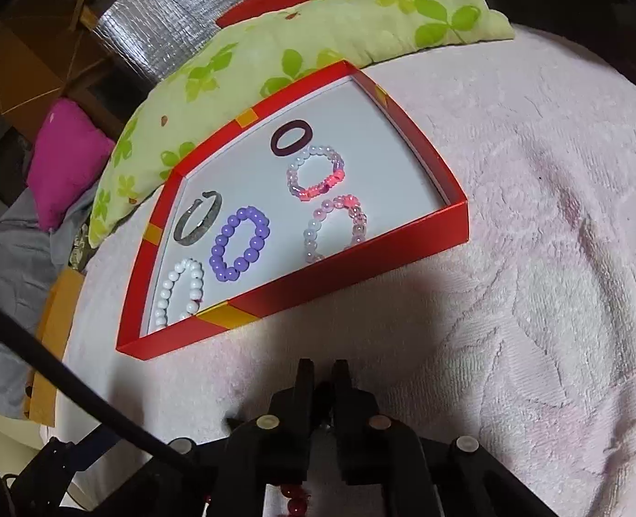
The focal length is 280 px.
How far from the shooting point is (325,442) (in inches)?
4.29

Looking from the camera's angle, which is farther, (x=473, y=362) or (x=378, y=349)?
(x=378, y=349)

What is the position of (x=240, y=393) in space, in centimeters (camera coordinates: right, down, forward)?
(-4.4, 7.5, 14.3)

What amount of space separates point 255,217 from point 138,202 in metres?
0.410

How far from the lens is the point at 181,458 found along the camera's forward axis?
5.1 cm

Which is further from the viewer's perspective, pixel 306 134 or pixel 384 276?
pixel 306 134

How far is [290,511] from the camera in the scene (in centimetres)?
9.1

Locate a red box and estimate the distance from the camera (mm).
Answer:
(314, 282), 139 mm

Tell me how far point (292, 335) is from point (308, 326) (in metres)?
0.010

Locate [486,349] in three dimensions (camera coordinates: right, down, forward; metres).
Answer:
(0.071, 0.036, 0.099)

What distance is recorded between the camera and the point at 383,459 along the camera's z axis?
0.204 ft

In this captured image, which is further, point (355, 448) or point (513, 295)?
point (513, 295)

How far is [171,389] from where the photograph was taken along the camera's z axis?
6.77 inches

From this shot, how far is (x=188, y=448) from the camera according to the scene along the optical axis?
61 millimetres

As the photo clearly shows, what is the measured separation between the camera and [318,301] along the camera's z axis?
151 millimetres

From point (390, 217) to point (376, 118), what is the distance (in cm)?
11.3

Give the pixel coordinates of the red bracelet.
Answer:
(291,508)

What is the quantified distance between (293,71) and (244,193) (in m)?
0.206

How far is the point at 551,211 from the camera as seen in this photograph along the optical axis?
116 mm
